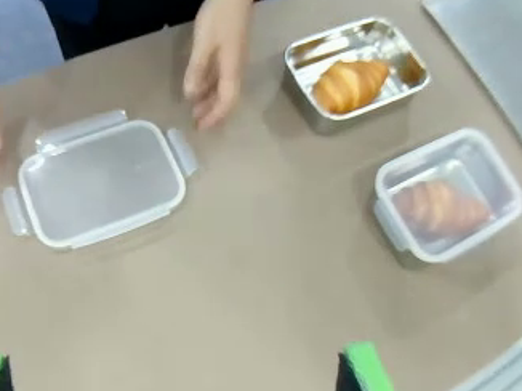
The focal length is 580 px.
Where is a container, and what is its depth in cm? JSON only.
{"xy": [373, 37], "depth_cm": 77.8}
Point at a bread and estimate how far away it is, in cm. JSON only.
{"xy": [348, 85], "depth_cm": 71.6}
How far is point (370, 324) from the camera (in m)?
0.64
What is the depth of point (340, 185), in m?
0.71
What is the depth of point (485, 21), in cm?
85.3
